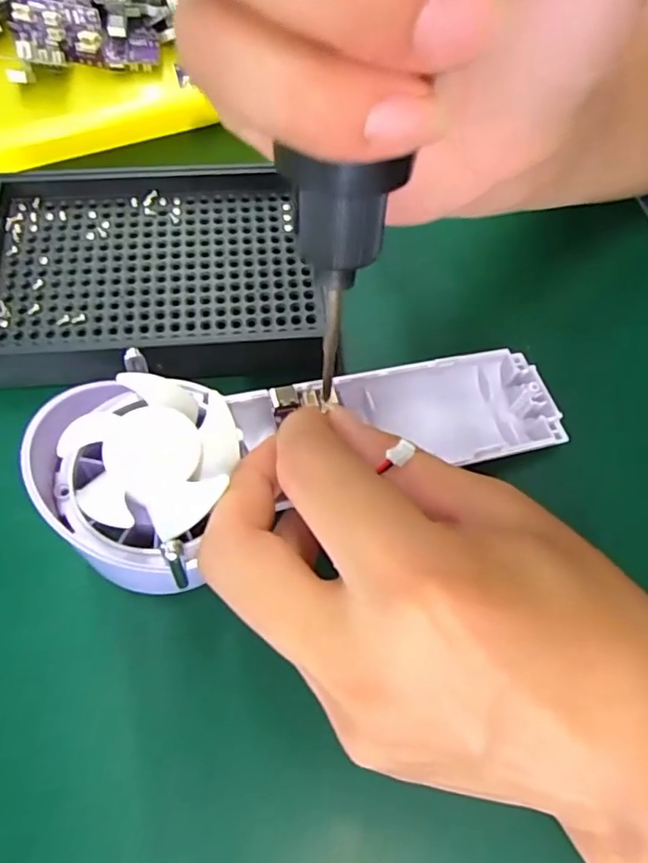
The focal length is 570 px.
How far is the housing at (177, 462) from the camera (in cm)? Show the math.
Edge pixels: (61, 537), (524, 356)
Physical span ≈ 16.7 cm
Apparent span = √((524 - 61)² + (537 - 356)²) = 497 px
Distance = focal length × physical span / apparent span = 570 × 16.7 / 497 = 19.2 cm
